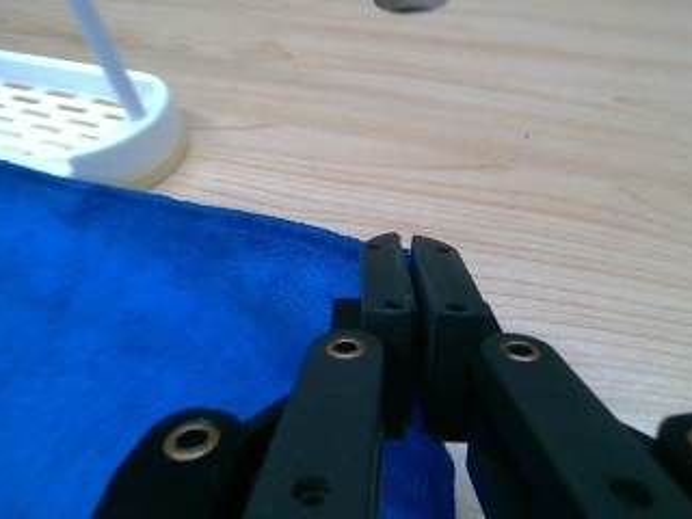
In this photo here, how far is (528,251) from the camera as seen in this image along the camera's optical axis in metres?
0.165

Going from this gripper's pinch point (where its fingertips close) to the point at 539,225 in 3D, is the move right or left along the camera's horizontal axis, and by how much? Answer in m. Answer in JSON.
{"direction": "right", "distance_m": 0.059}

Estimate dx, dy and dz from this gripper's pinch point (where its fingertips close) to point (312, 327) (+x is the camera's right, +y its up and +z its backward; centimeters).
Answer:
(-2.4, -1.5, -3.6)

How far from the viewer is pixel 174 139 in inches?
8.33

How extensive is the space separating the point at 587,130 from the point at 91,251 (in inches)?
8.35

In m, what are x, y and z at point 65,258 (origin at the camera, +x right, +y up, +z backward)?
(-0.107, 0.000, -0.184)

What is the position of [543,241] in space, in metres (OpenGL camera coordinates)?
(0.072, 0.007, -0.167)

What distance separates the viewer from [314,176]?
0.204 metres

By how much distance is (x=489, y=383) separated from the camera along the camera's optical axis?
67 mm

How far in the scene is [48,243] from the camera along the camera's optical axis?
18.9 cm

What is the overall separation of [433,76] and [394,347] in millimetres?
201

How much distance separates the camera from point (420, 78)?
0.242 meters

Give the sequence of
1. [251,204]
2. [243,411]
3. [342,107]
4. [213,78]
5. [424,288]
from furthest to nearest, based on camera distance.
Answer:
[213,78] → [342,107] → [251,204] → [243,411] → [424,288]

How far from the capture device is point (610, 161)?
18.9cm

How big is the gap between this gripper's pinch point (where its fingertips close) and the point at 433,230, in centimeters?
7.0

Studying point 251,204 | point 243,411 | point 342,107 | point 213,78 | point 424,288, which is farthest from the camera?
point 213,78

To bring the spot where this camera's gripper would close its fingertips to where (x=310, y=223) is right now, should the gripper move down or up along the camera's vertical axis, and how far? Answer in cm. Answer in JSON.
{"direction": "up", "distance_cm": 2.0}

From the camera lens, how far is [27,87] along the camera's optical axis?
10.06 inches

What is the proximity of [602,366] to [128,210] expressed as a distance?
18.1 cm

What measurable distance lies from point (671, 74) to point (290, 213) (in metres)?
0.199

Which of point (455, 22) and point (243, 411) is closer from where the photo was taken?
point (243, 411)

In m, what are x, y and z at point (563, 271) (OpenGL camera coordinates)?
(0.075, -0.004, -0.159)

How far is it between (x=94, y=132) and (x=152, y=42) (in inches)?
4.43

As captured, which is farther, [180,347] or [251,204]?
[251,204]

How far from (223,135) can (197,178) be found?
31 mm

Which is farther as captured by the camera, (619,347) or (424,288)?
(619,347)

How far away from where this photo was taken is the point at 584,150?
19.5 centimetres
